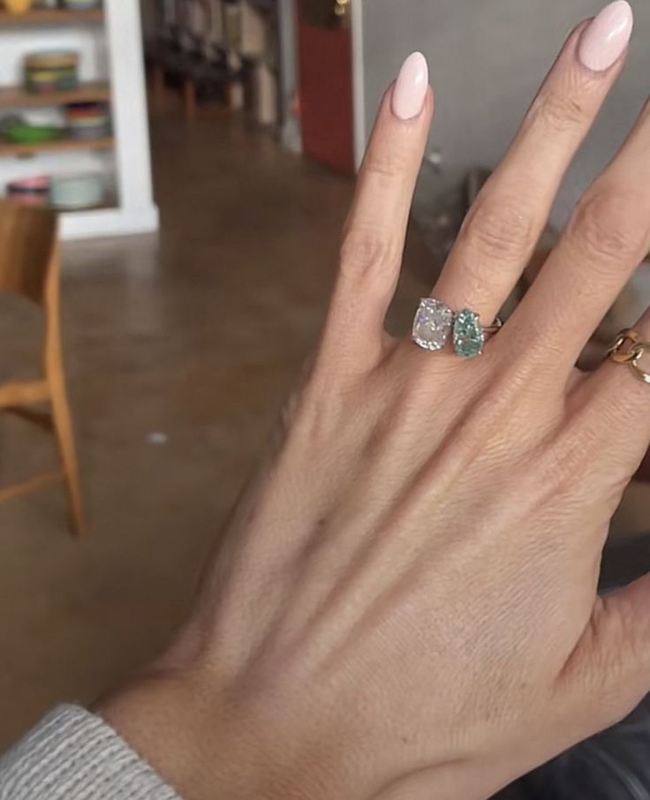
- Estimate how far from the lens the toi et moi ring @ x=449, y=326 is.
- 0.428 meters
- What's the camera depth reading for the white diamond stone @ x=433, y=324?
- 0.430 meters
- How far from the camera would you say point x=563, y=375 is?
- 0.420 meters
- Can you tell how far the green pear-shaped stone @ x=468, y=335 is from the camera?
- 0.426 meters
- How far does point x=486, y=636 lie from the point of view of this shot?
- 0.412 meters
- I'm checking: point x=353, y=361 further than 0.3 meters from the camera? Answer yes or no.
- yes
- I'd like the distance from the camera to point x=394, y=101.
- 0.432 meters
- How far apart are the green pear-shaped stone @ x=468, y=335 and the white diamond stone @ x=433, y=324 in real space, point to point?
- 0.010 meters
